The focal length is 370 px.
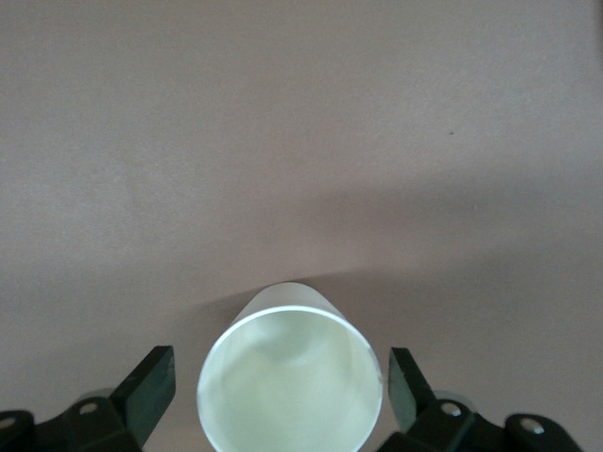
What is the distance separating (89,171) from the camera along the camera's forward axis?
0.709 ft

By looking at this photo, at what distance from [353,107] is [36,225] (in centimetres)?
20.4

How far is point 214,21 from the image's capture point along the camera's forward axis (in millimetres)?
211

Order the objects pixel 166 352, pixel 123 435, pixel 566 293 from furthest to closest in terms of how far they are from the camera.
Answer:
pixel 566 293 → pixel 166 352 → pixel 123 435

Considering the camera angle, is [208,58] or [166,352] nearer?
[166,352]

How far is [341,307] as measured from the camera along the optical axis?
231 mm

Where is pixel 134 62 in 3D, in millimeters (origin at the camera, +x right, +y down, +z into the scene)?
(-99, -98, 211)

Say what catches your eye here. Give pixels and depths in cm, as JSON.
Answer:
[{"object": "cup", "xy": [287, 395], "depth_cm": 20.4}]

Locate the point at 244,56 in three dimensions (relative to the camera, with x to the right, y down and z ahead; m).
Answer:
(-0.035, -0.103, 0.214)

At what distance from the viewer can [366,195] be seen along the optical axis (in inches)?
8.86

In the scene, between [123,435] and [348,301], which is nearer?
[123,435]

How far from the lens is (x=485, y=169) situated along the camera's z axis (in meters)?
0.227

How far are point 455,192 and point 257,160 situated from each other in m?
0.124

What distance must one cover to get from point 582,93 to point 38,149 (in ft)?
1.091

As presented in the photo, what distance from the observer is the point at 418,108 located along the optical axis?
0.727 feet

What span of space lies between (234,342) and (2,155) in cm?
17.5

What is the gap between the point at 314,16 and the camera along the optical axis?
8.41 inches

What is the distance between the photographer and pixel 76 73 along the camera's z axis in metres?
0.210
